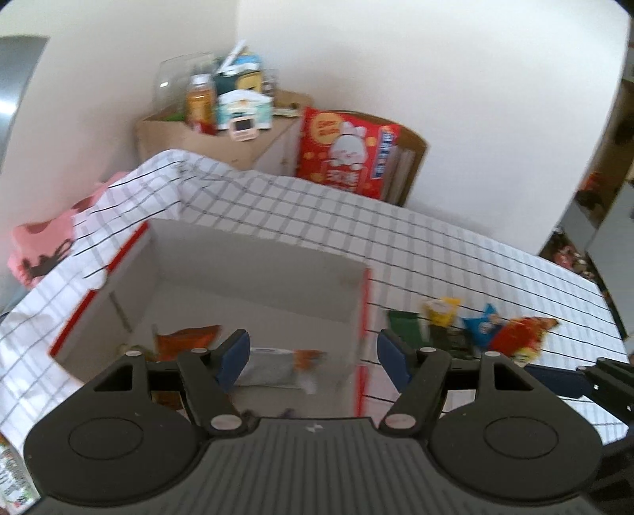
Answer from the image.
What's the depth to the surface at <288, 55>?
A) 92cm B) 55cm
A) 92cm
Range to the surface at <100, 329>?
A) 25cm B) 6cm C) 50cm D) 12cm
A) 25cm
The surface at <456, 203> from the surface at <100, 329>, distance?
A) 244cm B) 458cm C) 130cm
C) 130cm
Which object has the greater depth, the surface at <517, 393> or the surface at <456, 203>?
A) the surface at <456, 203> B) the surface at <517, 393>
A) the surface at <456, 203>
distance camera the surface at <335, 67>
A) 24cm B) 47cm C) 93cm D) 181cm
C) 93cm
